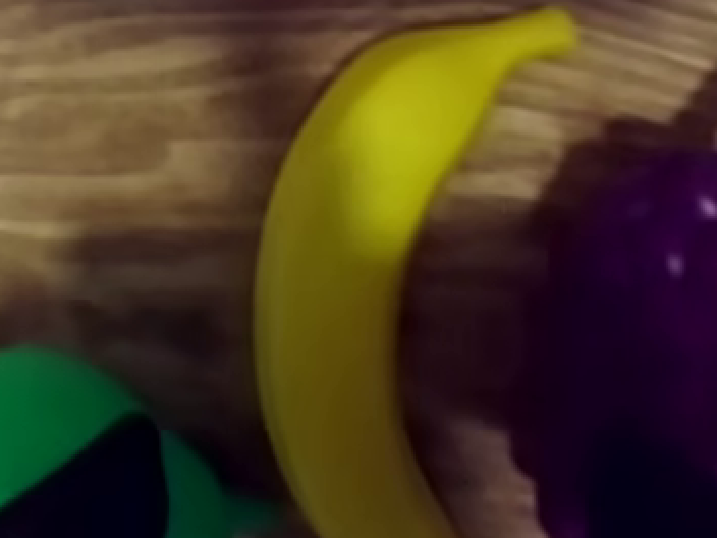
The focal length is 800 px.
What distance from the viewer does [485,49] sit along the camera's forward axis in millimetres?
163

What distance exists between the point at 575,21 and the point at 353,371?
0.316 ft

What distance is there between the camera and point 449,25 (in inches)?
7.06

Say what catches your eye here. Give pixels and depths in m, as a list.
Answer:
- curved yellow banana [343,316]: 0.158 m
- green pear [7,451]: 0.153 m

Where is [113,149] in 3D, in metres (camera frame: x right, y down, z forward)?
(-0.061, -0.030, 0.188)

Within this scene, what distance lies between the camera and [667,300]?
0.141 meters

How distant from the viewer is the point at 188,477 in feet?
0.582

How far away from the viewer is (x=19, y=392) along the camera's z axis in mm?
158

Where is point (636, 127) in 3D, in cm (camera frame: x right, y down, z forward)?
(6.6, -3.4, 17.9)

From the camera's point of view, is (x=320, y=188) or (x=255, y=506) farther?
(x=255, y=506)

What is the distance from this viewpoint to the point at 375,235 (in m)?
0.157

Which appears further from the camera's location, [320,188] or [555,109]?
[555,109]

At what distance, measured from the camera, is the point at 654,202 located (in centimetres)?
14.4

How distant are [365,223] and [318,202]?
1.0 centimetres

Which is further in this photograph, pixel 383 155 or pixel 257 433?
pixel 257 433

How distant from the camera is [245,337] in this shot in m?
0.195

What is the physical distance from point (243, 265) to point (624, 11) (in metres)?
0.110
